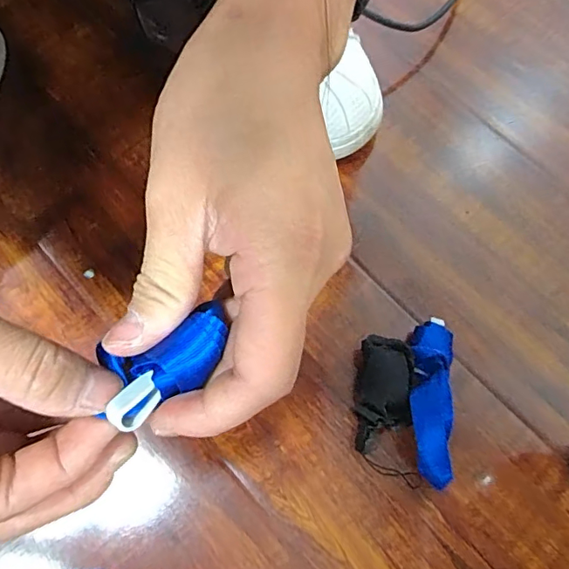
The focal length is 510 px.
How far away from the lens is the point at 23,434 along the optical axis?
7.01 inches

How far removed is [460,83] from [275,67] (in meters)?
0.29

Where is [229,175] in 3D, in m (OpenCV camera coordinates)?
(-0.015, -0.029, 0.136)

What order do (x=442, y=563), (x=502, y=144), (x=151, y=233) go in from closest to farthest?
(x=151, y=233) < (x=442, y=563) < (x=502, y=144)

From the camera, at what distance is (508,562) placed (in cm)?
28.8

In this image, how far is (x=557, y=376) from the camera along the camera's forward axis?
32.0 cm

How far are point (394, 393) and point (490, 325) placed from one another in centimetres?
8.4

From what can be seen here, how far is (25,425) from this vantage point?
17.8cm

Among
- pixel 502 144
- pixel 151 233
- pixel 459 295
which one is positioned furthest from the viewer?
pixel 502 144

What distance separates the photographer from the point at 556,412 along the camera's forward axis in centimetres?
31.3

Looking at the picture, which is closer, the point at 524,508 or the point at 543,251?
the point at 524,508

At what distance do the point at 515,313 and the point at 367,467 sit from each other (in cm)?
13.8

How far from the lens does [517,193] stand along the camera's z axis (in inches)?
14.00

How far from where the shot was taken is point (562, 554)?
0.29m

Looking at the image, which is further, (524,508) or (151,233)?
(524,508)

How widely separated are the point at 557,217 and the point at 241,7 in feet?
0.94

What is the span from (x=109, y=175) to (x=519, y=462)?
32.8 centimetres

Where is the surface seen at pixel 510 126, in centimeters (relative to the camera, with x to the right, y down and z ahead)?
(16.9, -11.8, 38.0)

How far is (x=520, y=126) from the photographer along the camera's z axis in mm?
379

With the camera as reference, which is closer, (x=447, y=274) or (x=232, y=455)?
(x=232, y=455)

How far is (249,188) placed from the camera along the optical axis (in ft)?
0.44

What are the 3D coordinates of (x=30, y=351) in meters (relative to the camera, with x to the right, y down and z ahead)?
(-0.070, 0.018, 0.140)

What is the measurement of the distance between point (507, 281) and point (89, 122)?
31.9cm
